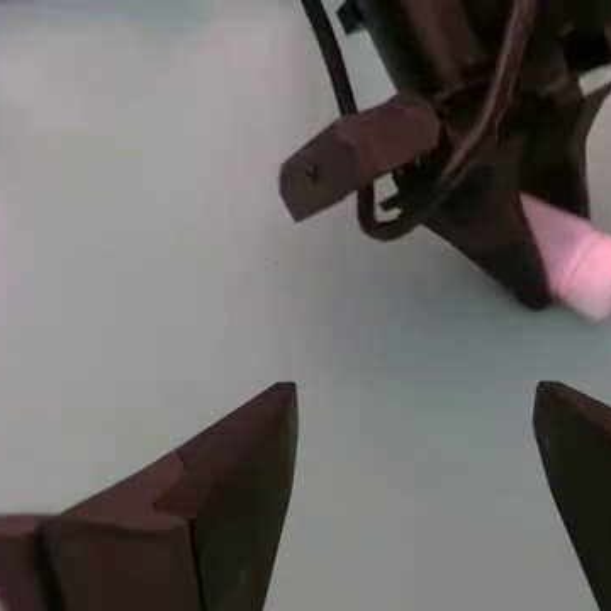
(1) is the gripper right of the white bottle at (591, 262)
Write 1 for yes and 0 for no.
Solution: 0
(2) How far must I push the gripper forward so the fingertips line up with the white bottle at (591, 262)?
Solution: Roughly 4.4 inches ahead of the tips.
